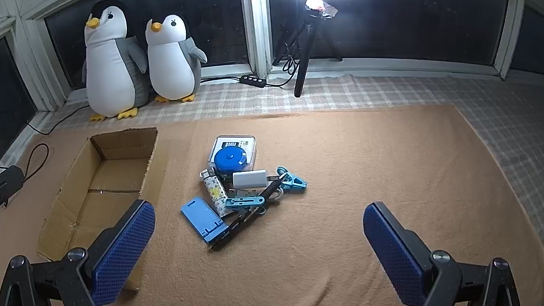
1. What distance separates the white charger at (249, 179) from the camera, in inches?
About 13.1 inches from the camera.
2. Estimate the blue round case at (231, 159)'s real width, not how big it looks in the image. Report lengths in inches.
2.0 inches wide.
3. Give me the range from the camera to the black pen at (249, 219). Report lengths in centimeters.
Close to 32.8 centimeters.
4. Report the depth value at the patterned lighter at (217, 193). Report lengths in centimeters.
It's 34.7 centimeters away.
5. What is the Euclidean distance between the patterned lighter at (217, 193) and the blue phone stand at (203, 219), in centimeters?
Approximately 4.4 centimeters.
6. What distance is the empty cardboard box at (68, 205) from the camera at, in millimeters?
I'd say 317 millimeters.
